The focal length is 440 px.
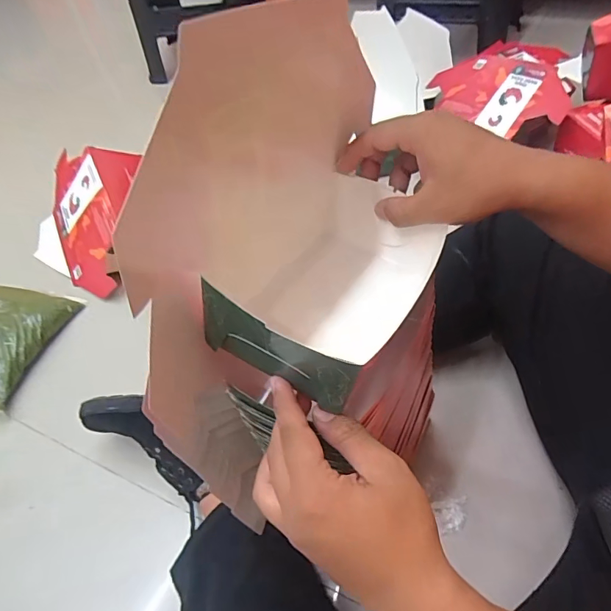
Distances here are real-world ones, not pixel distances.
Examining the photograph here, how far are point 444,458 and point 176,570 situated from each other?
0.336 metres

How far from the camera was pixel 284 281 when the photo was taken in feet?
1.390

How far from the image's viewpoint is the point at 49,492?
1.975 feet

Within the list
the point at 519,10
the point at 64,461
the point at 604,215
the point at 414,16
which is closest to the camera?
the point at 604,215

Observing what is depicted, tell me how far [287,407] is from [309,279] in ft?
0.580

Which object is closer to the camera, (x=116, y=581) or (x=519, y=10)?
(x=116, y=581)

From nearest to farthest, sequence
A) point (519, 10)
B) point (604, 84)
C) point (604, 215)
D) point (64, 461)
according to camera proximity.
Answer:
point (604, 215), point (64, 461), point (604, 84), point (519, 10)

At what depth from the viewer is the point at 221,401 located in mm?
356

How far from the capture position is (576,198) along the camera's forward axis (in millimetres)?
316

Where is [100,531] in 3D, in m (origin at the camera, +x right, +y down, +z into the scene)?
(-0.256, 0.294, 0.562)

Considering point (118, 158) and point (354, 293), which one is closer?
point (354, 293)

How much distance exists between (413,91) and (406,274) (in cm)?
95.0

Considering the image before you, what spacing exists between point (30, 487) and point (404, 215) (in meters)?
0.603

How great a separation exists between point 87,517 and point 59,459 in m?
0.101

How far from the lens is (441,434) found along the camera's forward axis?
0.537 m

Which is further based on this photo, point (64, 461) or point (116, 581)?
point (64, 461)

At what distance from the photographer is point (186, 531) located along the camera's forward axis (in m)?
0.525

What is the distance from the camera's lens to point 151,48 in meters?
1.477

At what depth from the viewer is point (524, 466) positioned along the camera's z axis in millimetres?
499

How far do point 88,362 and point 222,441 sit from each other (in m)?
0.484

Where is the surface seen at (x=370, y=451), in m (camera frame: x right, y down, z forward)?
(0.042, 0.092, 0.259)

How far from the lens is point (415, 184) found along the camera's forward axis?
0.399 m

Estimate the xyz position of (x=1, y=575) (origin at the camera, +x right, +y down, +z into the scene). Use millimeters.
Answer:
(-372, 342, 555)
